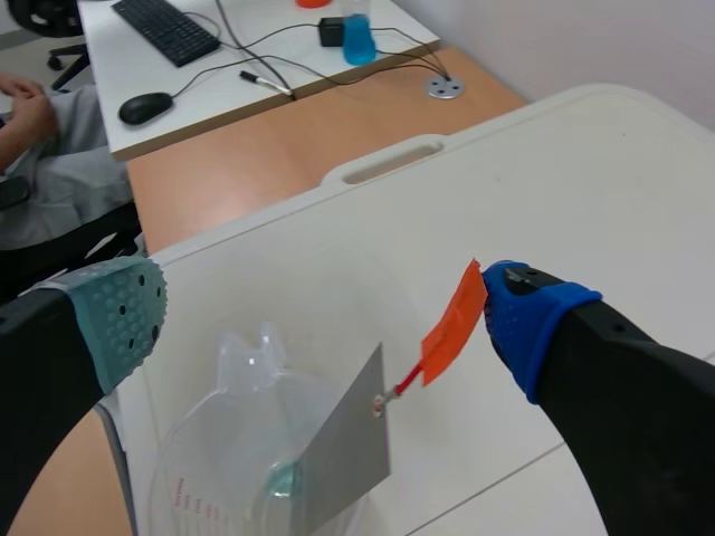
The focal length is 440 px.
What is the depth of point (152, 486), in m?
0.27
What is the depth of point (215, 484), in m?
0.23
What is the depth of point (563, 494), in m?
0.25
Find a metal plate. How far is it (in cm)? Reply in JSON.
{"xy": [440, 88], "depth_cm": 82.4}
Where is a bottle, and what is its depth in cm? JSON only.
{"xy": [359, 44], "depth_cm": 86.8}
